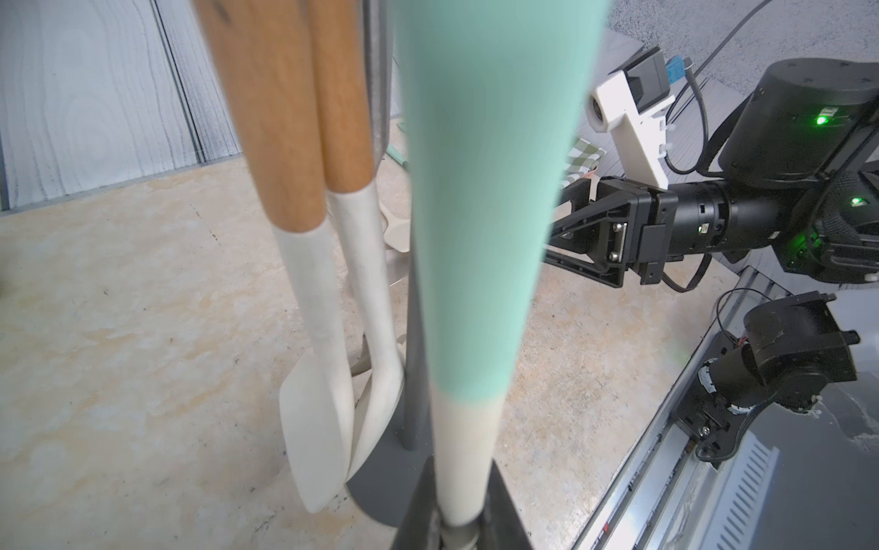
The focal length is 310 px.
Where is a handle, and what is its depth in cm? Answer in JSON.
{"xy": [254, 31], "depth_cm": 5.1}
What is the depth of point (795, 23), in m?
0.44
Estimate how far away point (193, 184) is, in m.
0.47
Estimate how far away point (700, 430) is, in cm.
37.5
